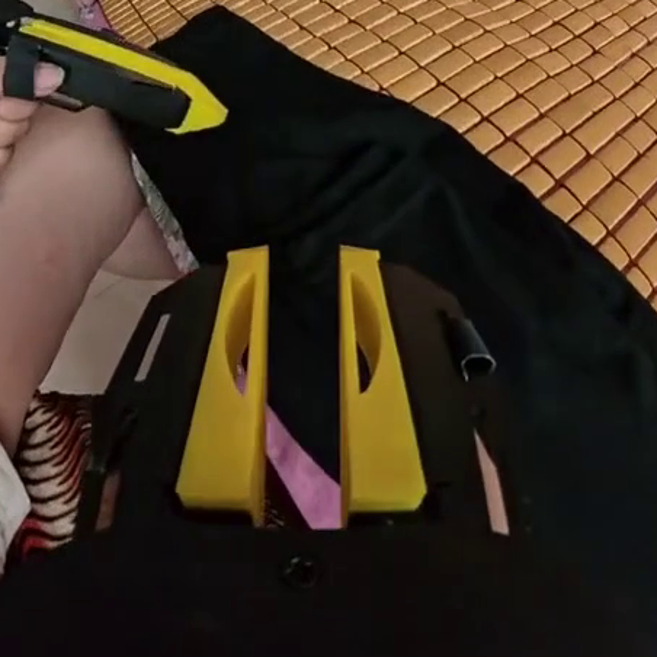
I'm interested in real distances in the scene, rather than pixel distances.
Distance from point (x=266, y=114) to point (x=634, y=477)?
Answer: 39.8 centimeters
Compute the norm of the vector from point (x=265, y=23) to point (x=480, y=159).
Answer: 31.0 centimeters
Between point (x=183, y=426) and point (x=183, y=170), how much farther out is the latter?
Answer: 26.3 centimeters
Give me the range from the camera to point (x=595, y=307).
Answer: 24.8 centimeters
